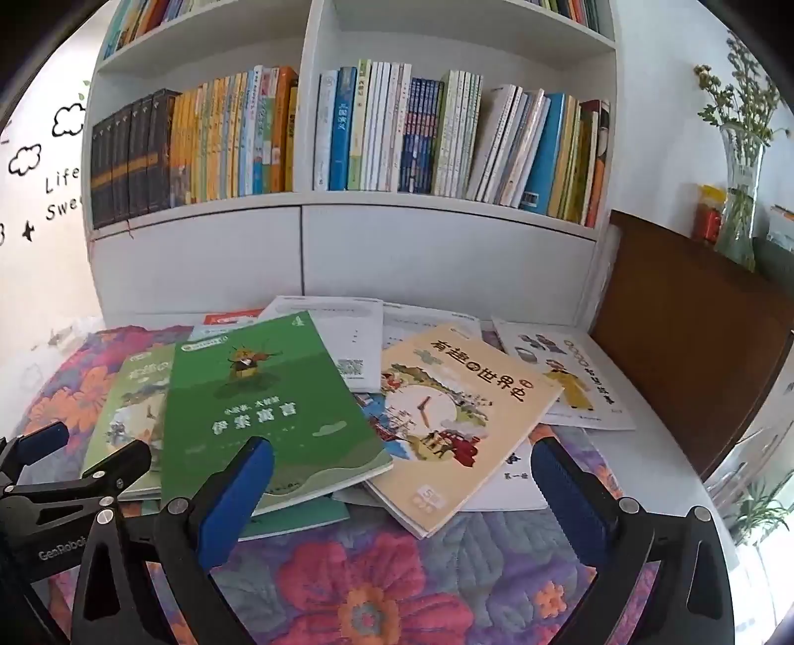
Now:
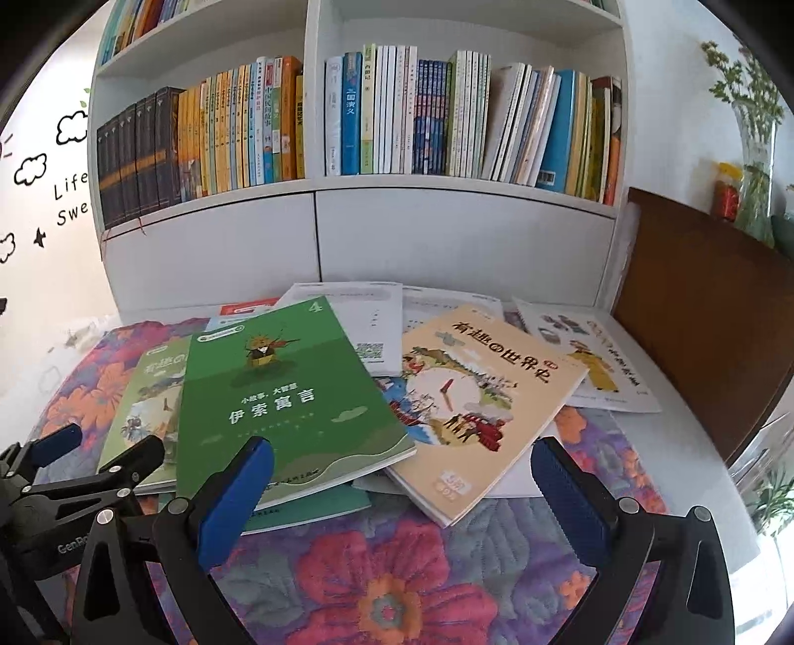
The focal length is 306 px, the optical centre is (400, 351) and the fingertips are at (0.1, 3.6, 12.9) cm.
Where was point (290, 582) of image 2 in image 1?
[271, 589]
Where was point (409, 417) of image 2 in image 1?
[387, 433]
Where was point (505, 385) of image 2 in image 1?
[481, 403]
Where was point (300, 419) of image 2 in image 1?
[282, 432]
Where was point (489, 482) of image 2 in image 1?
[464, 496]
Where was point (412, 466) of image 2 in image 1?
[389, 480]
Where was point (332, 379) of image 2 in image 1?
[314, 393]
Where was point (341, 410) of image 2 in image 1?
[322, 424]
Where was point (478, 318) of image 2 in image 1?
[456, 337]
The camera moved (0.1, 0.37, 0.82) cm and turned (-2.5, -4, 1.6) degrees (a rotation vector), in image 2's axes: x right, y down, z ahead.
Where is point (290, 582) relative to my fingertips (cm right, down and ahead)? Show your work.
In image 1: (271, 589)
Lens distortion: too large to triangulate
Depth ≈ 13.8 cm
Right of the camera ≈ -6.7 cm
Down from the camera ≈ 14.0 cm
From the fingertips = (right, down, depth) − fingertips = (-6.7, 14.0, 13.8) − (0.1, 3.6, 12.9) = (-6.8, 10.4, 0.9) cm
Is that point where the fingertips would close? no
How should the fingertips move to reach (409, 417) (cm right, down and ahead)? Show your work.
In image 1: (387, 433)
Lens distortion: small
Corrected for the turn = (387, 433) rotated by (2.5, 4, -1.6) degrees = (410, 419)
Parallax in y = 419 − 417 = 2 px, too small to triangulate
Depth ≈ 23.2 cm
Right of the camera = (x − centre x) × depth / focal length = (409 − 400) × 23.2 / 306 = 0.7 cm
Down from the camera = (y − centre y) × depth / focal length = (417 − 351) × 23.2 / 306 = 5.0 cm
From the fingertips = (right, down, depth) − fingertips = (0.7, 5.0, 23.2) − (0.1, 3.6, 12.9) = (0.6, 1.4, 10.3) cm
Is that point where the fingertips would close? no
